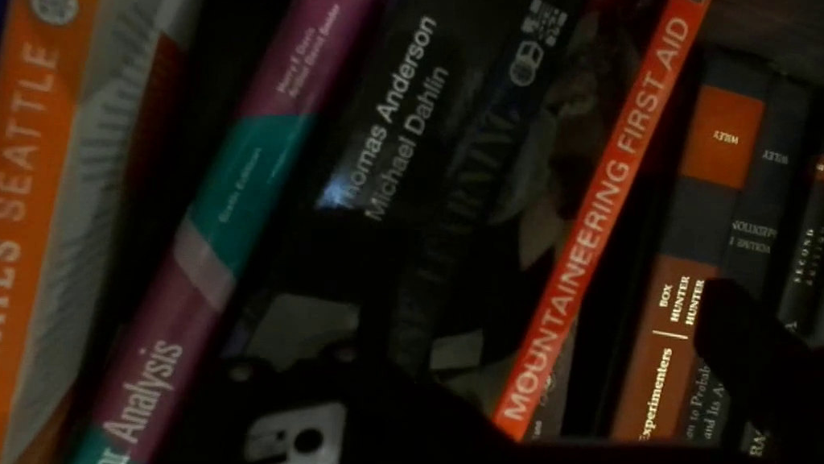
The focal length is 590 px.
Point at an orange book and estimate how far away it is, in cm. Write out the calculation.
Location: (610, 195)
Edges: (592, 179), (628, 194)
Apparent span = √((628 - 592)² + (194 - 179)²) = 39 px
True span ≈ 1.1 cm
Distance from the camera = focal length × true span / apparent span = 590 × 1.1 / 39 = 16.6 cm
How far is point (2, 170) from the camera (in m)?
0.114
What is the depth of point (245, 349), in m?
0.167
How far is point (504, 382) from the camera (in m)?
0.161
